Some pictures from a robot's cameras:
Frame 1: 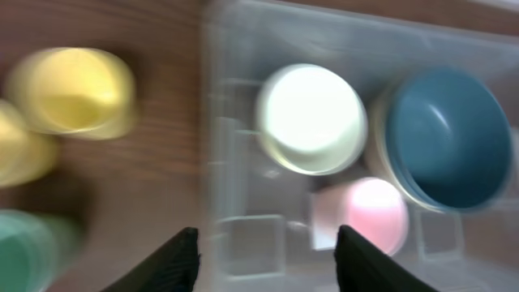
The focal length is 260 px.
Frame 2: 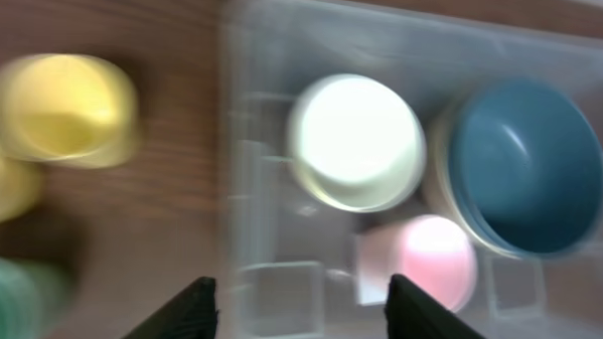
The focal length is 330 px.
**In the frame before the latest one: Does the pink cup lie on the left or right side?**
right

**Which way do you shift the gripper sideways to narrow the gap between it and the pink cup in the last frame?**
right

